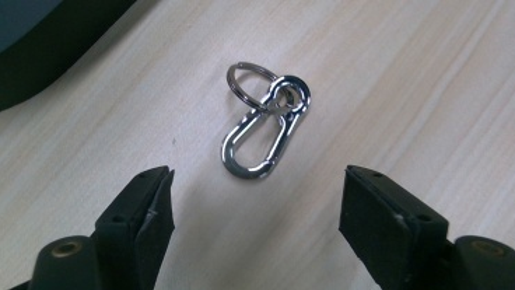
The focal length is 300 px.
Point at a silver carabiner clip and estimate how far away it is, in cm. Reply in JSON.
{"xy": [286, 84], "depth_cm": 13.4}
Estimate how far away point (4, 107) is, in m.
0.131
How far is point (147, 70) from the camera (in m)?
0.136
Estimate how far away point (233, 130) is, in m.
0.133
